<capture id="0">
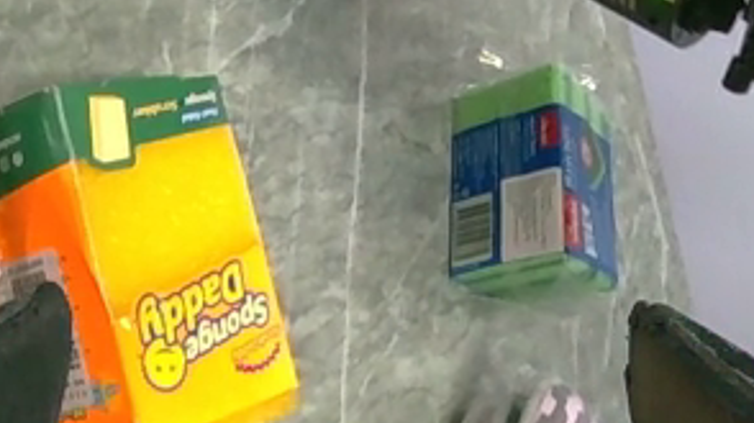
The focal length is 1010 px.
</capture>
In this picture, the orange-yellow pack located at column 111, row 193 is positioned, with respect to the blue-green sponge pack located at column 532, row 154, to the left.
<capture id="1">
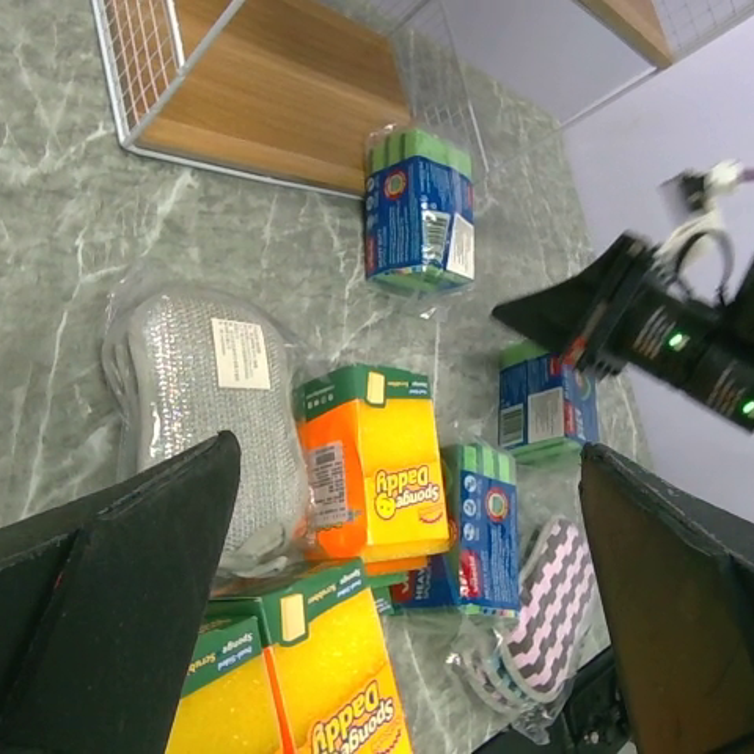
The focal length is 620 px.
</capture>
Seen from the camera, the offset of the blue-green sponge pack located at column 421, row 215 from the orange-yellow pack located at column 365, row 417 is 3.4 centimetres to the right, 15.4 centimetres up and 10.3 centimetres forward.
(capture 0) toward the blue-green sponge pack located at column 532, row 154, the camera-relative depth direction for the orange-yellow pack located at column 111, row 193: farther
